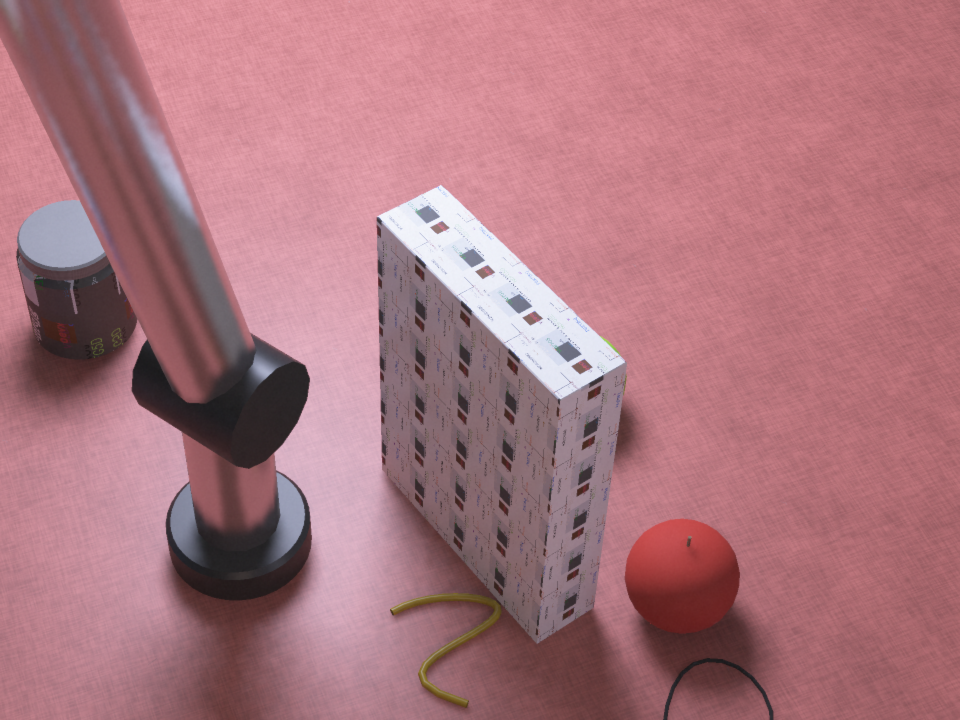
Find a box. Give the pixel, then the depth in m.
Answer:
(495, 410), 1.202 m

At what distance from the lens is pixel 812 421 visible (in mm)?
1477

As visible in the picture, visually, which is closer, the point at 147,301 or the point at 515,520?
the point at 147,301

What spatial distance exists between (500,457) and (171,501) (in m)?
0.313

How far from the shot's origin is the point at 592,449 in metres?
1.186

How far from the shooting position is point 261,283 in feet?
5.123

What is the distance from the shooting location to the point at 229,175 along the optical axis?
1.650 meters

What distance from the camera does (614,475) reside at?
1434 millimetres

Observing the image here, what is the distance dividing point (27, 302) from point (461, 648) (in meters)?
0.465

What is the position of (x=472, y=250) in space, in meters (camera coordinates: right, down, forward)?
(-0.005, -0.073, 1.200)

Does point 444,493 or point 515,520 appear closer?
point 515,520

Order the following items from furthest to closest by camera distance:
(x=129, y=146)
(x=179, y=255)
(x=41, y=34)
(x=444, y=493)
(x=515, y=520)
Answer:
(x=444, y=493)
(x=515, y=520)
(x=179, y=255)
(x=129, y=146)
(x=41, y=34)

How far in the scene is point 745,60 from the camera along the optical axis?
1.778 metres

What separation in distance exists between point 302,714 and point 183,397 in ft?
0.833

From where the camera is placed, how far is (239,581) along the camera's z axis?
1.324 m

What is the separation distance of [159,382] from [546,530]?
280mm

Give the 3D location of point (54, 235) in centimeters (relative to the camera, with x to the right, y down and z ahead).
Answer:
(-34.0, -10.0, 143.9)

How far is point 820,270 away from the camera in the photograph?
1.591 m
